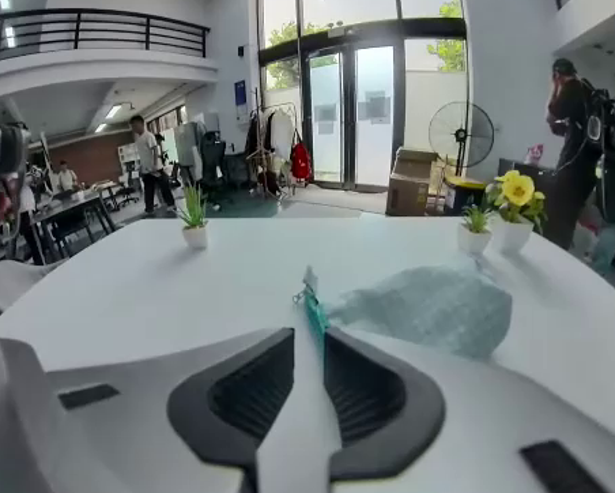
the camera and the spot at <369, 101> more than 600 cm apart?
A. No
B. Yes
A.
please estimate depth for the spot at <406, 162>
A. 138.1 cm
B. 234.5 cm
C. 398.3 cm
B.
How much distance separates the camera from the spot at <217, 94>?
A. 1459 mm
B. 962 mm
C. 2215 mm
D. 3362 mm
D.
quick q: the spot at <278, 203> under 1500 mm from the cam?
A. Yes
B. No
B.
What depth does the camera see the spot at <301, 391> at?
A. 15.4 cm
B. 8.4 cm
A.
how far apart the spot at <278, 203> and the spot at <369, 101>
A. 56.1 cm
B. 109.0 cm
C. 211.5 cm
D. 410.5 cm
C.
